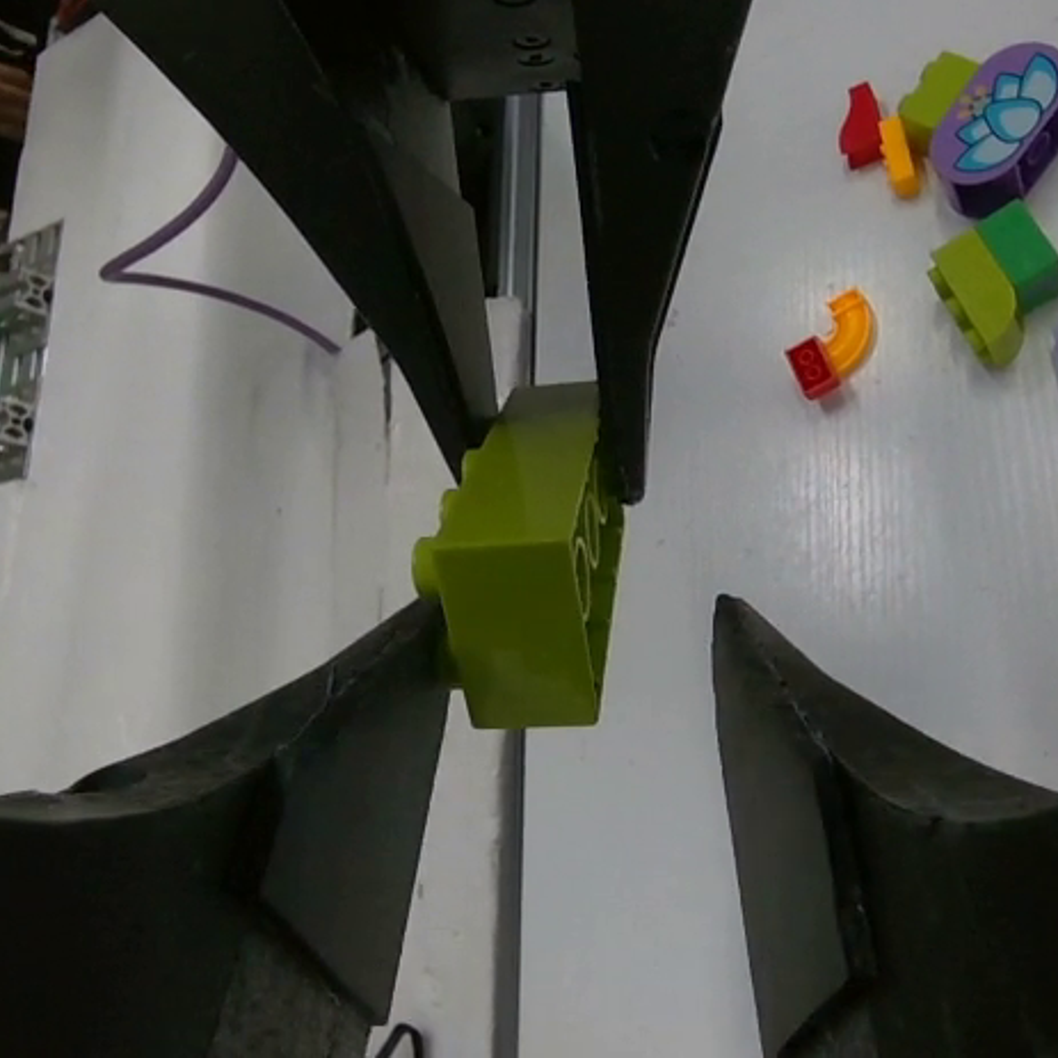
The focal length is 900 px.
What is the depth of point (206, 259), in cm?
67.8
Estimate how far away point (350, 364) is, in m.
0.571
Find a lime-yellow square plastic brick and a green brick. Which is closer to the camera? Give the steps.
Lime-yellow square plastic brick: pixel (519, 565), depth ≈ 11.9 cm
Green brick: pixel (1013, 234), depth ≈ 34.6 cm
Compare the depths: 11.9 < 34.6
Answer: lime-yellow square plastic brick
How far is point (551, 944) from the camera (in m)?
0.421
